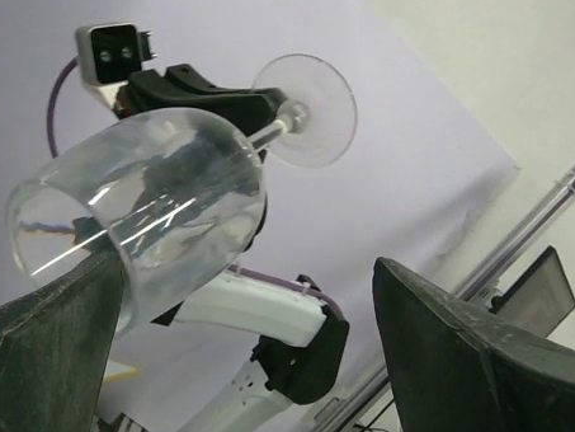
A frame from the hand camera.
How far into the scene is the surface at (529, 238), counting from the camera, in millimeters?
865 mm
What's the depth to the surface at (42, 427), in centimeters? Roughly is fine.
10 cm
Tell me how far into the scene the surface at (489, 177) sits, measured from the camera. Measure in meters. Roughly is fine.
0.99 m
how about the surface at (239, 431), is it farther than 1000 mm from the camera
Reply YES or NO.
NO
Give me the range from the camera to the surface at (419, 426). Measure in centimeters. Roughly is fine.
11 cm
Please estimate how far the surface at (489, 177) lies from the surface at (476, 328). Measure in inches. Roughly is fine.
38 in
